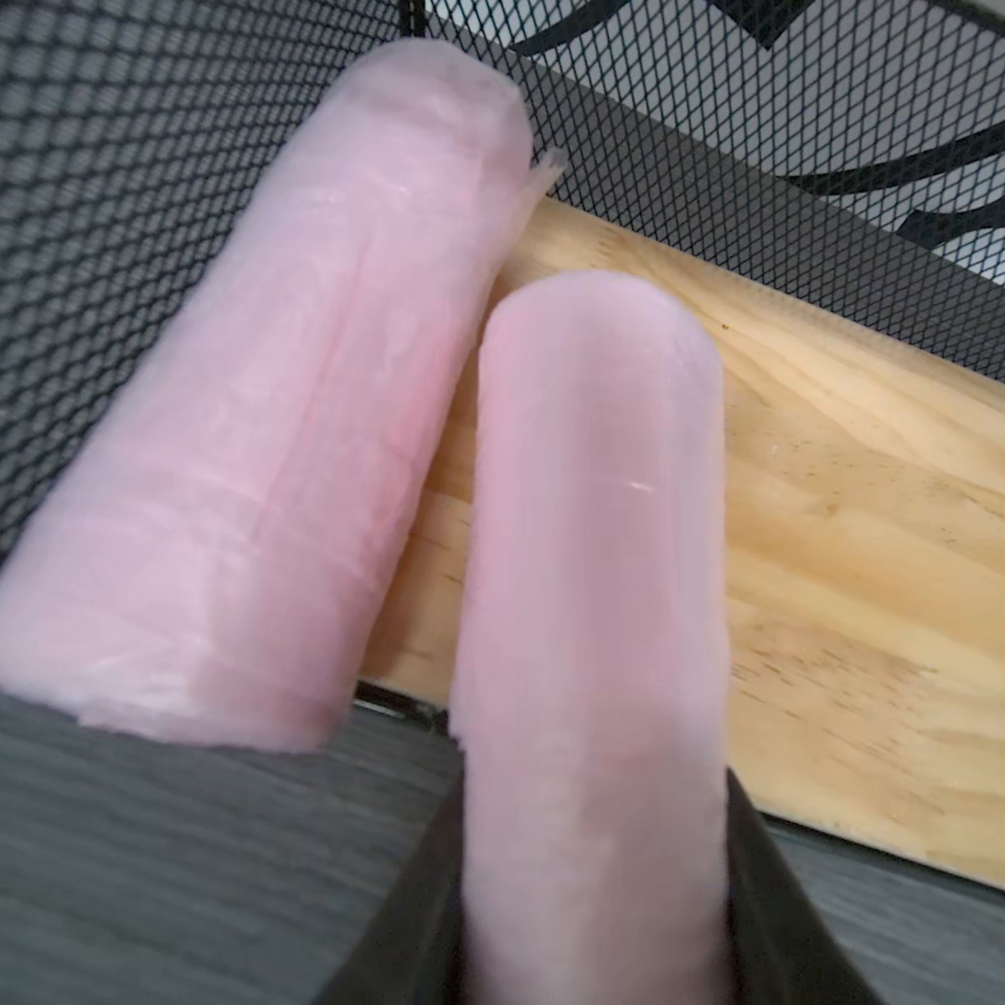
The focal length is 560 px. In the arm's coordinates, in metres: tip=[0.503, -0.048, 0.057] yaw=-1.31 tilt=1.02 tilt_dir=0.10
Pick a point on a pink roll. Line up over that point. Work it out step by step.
Pink roll: at (180, 609)
Where the gripper would land: (584, 801)
Offset right in the image ≈ -0.059 m
Offset up in the image ≈ 0.018 m
Image right, in the arm's axes = (cos(yaw), sin(yaw)) = (cos(-1.31), sin(-1.31)) = (0.258, -0.966)
Image up, in the arm's axes = (-sin(yaw), cos(yaw)) = (0.966, 0.258)
Move = offset right * image right + offset up * image up = -0.059 * (0.258, -0.966) + 0.018 * (0.966, 0.258) = (0.002, 0.062) m
New position = tip + move = (0.503, -0.048) + (0.002, 0.062) = (0.505, 0.014) m
Distance to move = sqrt(0.002^2 + 0.062^2) = 0.062 m
Lined up already (within 0.02 m)? 0.062 >= 0.02, so no
